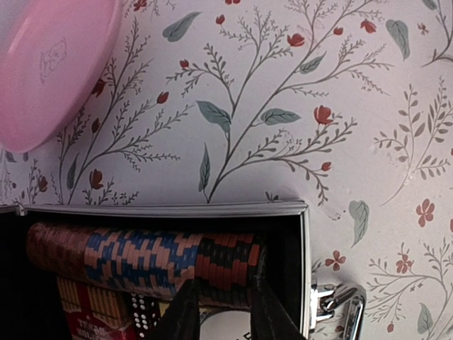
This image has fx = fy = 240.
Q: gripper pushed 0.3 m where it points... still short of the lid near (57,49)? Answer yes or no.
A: No.
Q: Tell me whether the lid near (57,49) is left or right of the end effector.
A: left
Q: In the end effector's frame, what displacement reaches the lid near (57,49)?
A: Left by 0.166 m, up by 0.114 m and forward by 0.151 m.
